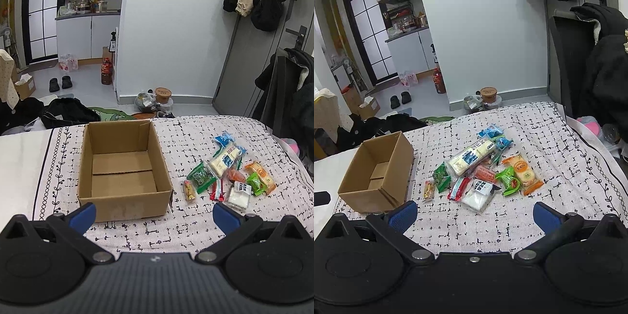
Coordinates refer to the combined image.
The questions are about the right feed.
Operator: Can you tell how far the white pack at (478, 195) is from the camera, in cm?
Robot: Approximately 36.9 centimetres.
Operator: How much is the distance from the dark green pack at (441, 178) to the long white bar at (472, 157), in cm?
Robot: They're about 8.6 centimetres apart.
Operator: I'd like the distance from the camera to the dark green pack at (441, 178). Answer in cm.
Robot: It's about 41.4 centimetres away.
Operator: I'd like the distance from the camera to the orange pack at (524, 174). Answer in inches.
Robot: The orange pack at (524, 174) sits about 14.8 inches away.
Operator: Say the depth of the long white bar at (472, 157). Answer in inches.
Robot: Close to 16.6 inches.
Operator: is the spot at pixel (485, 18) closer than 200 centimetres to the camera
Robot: yes
